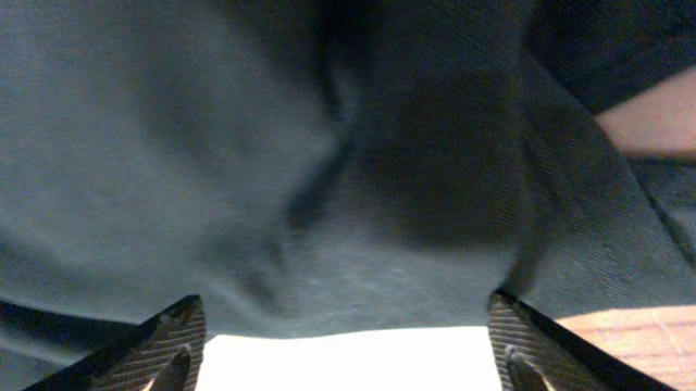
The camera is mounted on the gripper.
For a straight-on approach to the black T-shirt near (x=334, y=163), shift the end effector 0.1 inches left and 1.5 inches up.
The approach-axis offset between the TCP and the black T-shirt near (x=334, y=163) is 0.8 inches.
